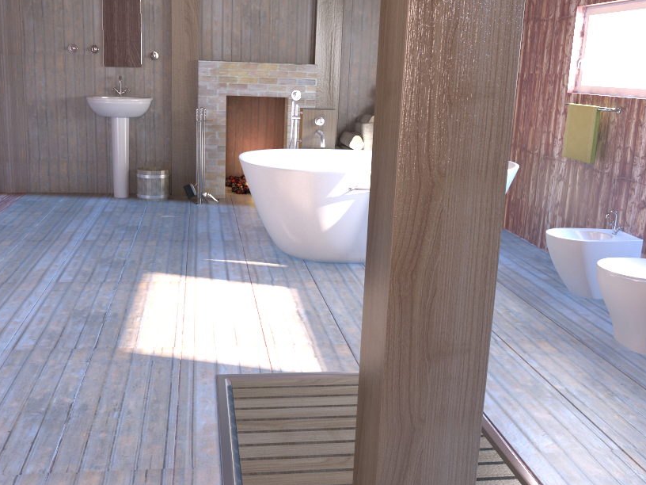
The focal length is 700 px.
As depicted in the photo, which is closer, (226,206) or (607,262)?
(607,262)

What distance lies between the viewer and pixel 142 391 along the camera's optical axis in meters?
2.77

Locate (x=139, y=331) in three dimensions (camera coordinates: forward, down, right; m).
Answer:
(3.38, 0.43, -0.89)

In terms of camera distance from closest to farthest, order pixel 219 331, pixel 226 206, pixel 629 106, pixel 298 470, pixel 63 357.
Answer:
pixel 298 470 < pixel 63 357 < pixel 219 331 < pixel 629 106 < pixel 226 206

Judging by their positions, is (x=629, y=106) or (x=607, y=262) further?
(x=629, y=106)

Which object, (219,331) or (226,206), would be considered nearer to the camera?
(219,331)

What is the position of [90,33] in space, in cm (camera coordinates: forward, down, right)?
(640, -194, -216)

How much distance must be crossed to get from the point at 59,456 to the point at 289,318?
156 cm

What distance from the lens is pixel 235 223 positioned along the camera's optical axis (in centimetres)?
573

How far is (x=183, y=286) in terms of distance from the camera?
13.4 feet

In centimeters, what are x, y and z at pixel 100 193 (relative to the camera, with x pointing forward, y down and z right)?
(674, -47, -217)

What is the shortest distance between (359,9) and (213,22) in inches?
55.7

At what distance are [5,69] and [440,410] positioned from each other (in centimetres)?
599

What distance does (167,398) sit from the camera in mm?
2732

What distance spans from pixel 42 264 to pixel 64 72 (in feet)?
9.10

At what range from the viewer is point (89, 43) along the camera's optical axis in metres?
6.42

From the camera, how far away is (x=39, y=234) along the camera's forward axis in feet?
16.7

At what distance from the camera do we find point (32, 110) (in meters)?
6.48

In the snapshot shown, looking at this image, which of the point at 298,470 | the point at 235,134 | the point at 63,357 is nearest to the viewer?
the point at 298,470

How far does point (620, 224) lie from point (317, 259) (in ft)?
6.20

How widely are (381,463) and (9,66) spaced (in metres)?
5.95

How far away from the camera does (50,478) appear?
218cm

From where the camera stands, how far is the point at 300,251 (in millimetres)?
4657
